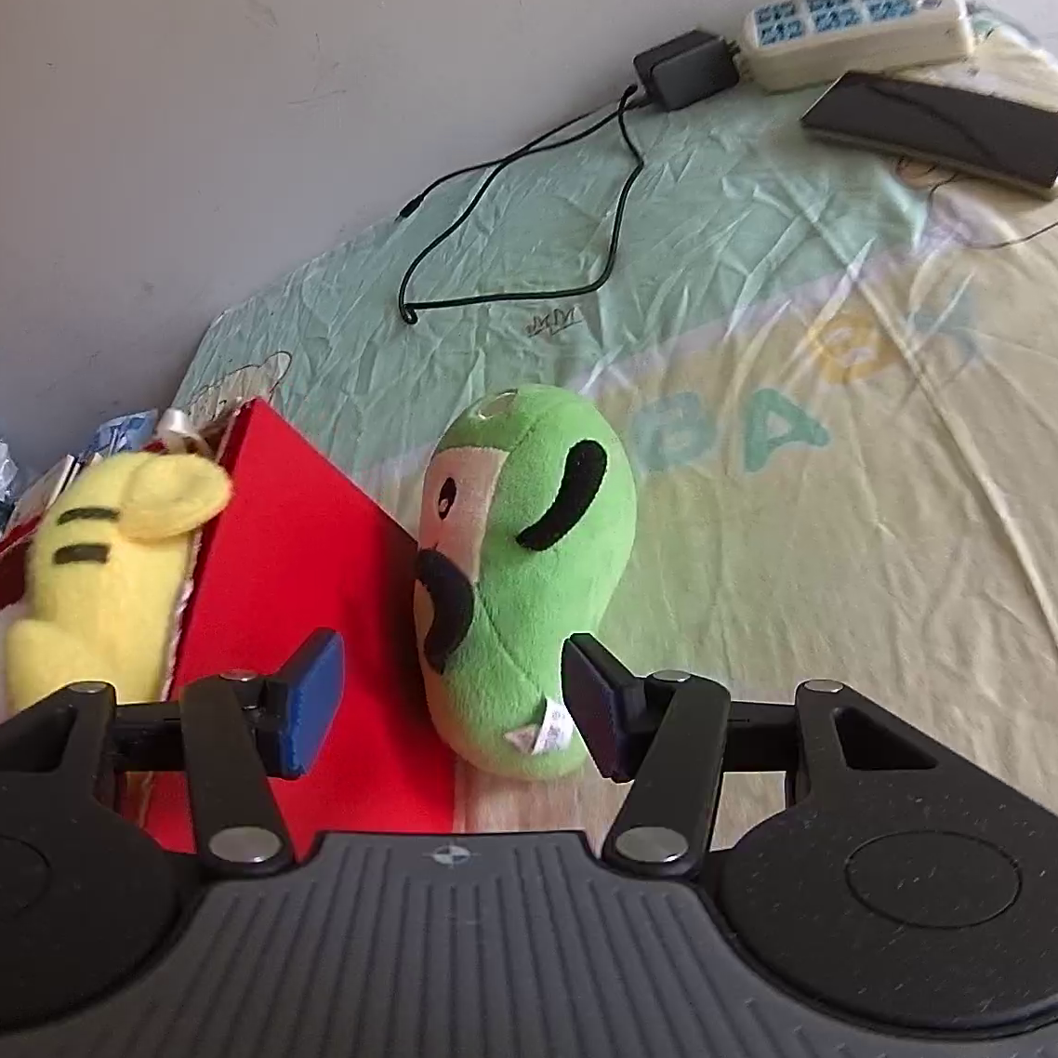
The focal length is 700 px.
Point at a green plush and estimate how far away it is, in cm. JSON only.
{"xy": [527, 559], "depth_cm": 20.3}
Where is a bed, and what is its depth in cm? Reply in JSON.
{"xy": [962, 522], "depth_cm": 18.4}
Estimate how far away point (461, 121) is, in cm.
51.6
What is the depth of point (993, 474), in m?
0.18
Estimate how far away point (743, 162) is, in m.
0.35
